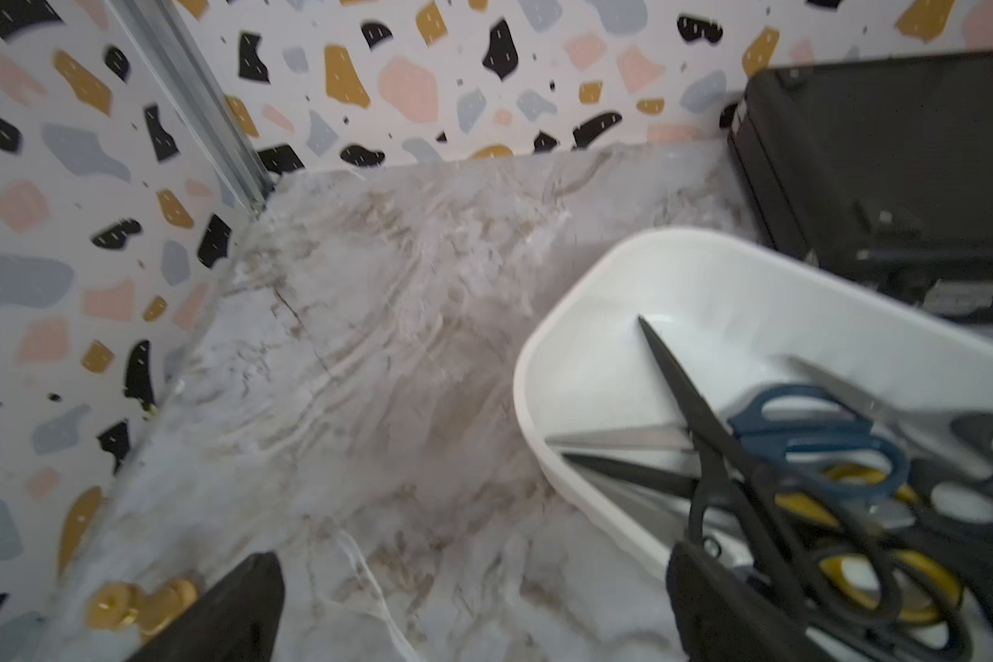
Hooking the black latched case at (896,161) and towing it leftward across the picture would take it which way, toward the centre or away from the centre?

Toward the centre

If the camera panned right, would the gold knob at (124,605)'s distance from the centre of the view grow?

Yes

